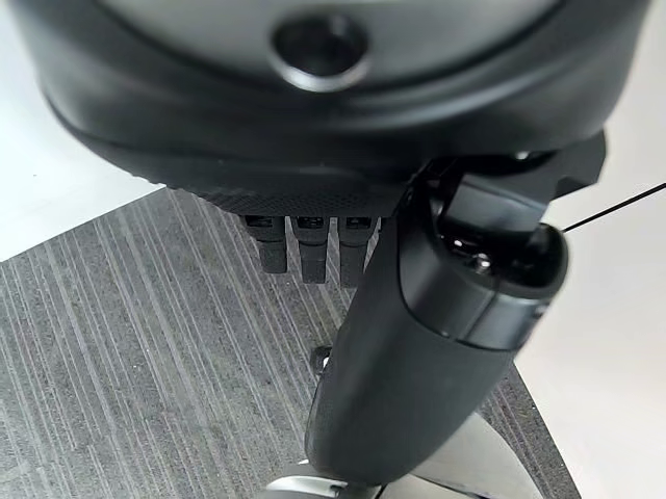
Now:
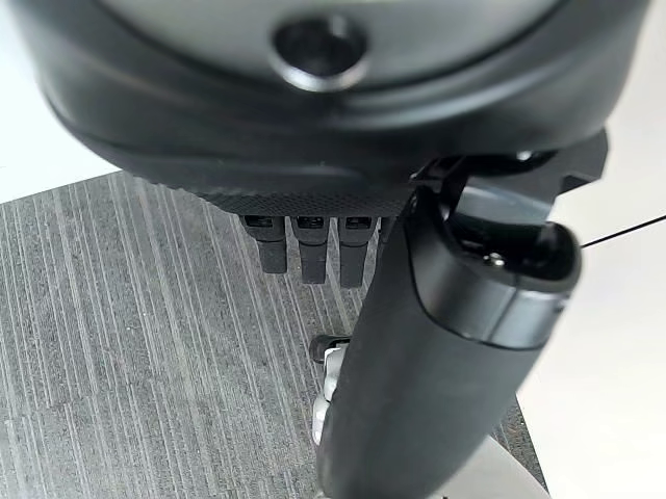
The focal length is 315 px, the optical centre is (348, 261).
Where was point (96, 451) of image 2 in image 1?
[123, 486]
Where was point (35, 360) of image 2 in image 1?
[54, 407]
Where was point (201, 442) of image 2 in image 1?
[219, 465]
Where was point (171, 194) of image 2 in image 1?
[155, 230]
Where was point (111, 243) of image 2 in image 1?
[106, 286]
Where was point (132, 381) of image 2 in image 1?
[146, 415]
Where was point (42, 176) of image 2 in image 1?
[32, 232]
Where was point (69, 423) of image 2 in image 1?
[94, 463]
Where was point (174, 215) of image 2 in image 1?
[161, 250]
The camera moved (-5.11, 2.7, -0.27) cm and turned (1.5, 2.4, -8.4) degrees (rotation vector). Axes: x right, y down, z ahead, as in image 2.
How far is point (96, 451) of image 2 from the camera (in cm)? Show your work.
In image 1: (123, 486)
Lens distortion: small
Without the rotation = (123, 486) rotated by (-1.5, -2.4, 8.4) degrees = (65, 468)
Disparity in x = 65 - 96 = -31 px
Pixels from centre = 65 - 348 = -283 px
Depth = (focal length × move right - pixels from centre × move ahead) / disparity = (315 × (-5.11) - (-283) × (-0.27)) / (-31) = (-1609.65 - 76.41) / (-31) = -1686.06 / (-31) = 54.4 cm
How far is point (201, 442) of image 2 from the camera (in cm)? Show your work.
In image 1: (219, 465)
Lens distortion: small
Without the rotation = (219, 465) rotated by (-1.5, -2.4, 8.4) degrees = (171, 458)
Disparity in x = 171 - 201 = -30 px
Pixels from centre = 171 - 348 = -177 px
Depth = (focal length × move right - pixels from centre × move ahead) / disparity = (315 × (-5.11) - (-177) × (-0.27)) / (-30) = (-1609.65 - 47.79) / (-30) = -1657.44 / (-30) = 55.2 cm
